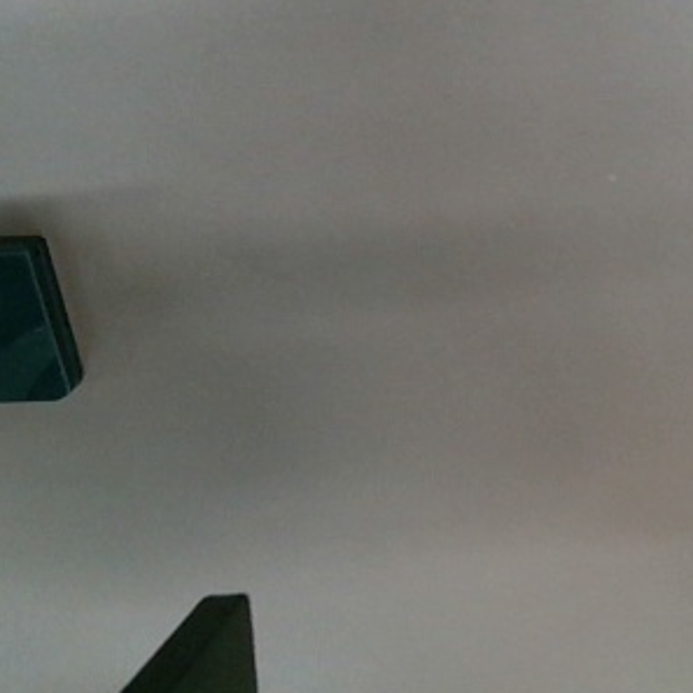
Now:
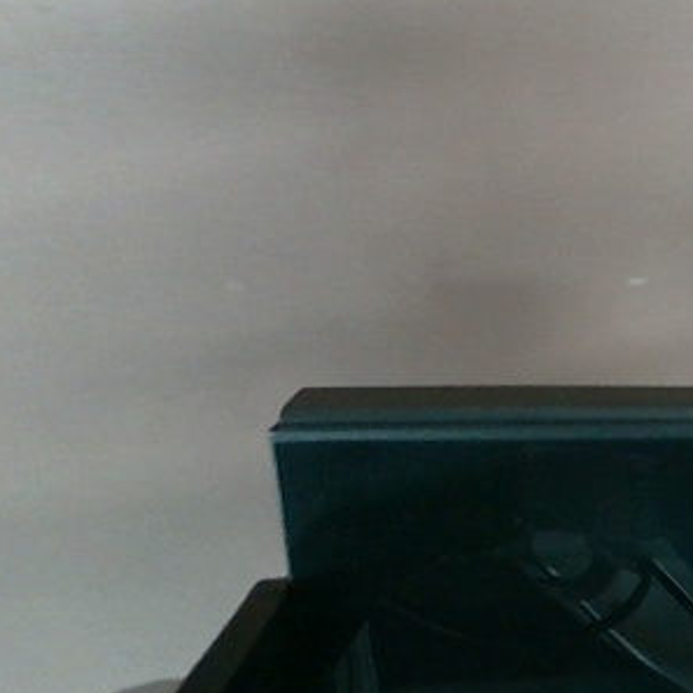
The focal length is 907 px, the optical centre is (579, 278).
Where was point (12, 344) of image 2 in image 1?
[468, 204]
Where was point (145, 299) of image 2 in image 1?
[563, 180]
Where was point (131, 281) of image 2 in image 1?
[557, 168]
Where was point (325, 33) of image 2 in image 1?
out of view
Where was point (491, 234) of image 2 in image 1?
out of view
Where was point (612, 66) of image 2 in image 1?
out of view
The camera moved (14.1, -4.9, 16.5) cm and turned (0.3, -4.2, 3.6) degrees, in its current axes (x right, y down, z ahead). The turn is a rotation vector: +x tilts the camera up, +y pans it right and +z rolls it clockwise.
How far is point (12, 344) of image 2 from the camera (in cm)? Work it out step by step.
Match in image 1: (468, 204)
Lens distortion: small
With the camera's turn undone = (468, 204) rotated by (-0.3, 4.2, -3.6) degrees = (531, 214)
Shift in x = 531 - 12 = 519 px
Pixels from centre = 531 - 579 = -48 px
Depth = (focal length · move right - pixels from centre · move ahead) / shift = (907 · 14.1 - (-48) · 16.5) / 519 = (12788.7 - (-792)) / 519 = 13580.7 / 519 = 26.2 cm
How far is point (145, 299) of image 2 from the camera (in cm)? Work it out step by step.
Match in image 1: (563, 180)
Lens distortion: small
With the camera's turn undone = (563, 180) rotated by (-0.3, 4.2, -3.6) degrees = (624, 184)
Shift in x = 624 - 145 = 479 px
Pixels from centre = 624 - 579 = 45 px
Depth = (focal length · move right - pixels from centre · move ahead) / shift = (907 · 14.1 - 45 · 16.5) / 479 = (12788.7 - 742.5) / 479 = 12046.2 / 479 = 25.1 cm
